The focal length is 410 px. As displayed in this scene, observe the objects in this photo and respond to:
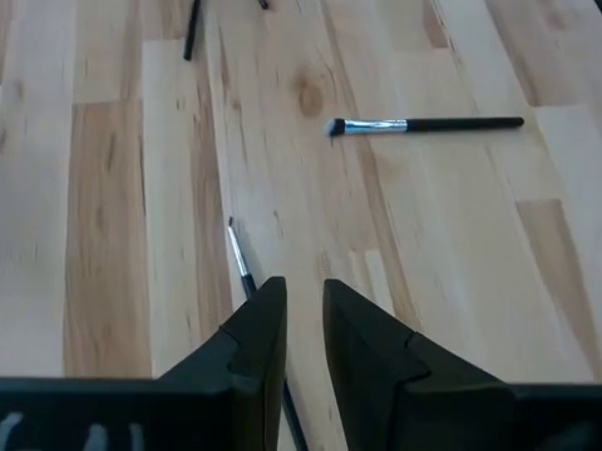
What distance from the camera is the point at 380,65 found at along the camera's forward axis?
29.1cm

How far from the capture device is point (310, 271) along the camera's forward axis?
22.9 cm

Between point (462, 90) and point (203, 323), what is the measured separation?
0.23 metres

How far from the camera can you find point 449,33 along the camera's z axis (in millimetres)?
311

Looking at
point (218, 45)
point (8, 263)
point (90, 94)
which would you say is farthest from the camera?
point (218, 45)

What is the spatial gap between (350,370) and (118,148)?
0.701ft

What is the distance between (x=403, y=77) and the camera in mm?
289

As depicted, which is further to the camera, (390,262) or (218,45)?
(218,45)

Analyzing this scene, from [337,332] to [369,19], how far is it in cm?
28.3

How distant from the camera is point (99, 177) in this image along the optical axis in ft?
0.76

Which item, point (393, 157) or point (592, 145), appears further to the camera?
point (592, 145)

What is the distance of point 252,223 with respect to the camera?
0.23 m

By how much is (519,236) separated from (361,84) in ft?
0.46

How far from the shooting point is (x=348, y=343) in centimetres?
8.3

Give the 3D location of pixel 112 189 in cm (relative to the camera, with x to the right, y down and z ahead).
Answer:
(-11.1, -2.1, 23.1)

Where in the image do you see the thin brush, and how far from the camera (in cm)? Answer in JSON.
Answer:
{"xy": [243, 258], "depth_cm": 22.3}

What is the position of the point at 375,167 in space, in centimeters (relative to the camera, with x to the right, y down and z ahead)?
(4.6, -3.7, 25.9)

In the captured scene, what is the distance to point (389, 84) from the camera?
0.936 feet
